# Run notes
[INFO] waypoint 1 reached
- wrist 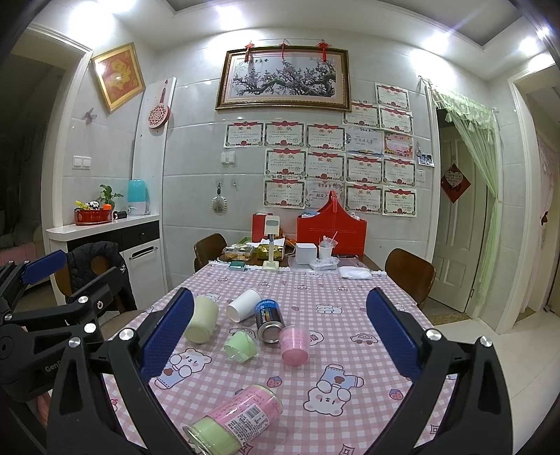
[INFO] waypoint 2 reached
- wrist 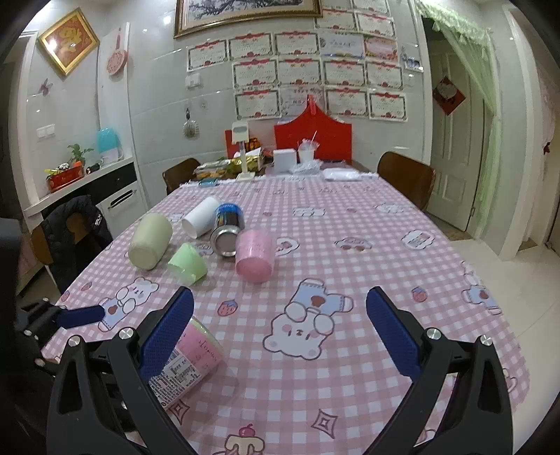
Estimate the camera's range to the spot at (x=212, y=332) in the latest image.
about 0.24 m
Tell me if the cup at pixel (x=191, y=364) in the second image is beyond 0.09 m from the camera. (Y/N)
Y
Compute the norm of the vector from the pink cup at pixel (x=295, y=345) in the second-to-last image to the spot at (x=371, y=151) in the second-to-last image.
about 1.35 m
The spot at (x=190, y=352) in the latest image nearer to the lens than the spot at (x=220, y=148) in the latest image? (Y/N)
Y
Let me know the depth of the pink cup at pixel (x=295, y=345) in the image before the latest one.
about 0.37 m
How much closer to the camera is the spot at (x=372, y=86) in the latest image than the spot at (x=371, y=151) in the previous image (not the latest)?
0.29 m
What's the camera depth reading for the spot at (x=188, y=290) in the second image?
about 0.10 m
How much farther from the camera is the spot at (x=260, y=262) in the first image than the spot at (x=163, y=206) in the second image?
0.41 m
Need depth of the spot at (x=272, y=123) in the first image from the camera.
about 1.37 m
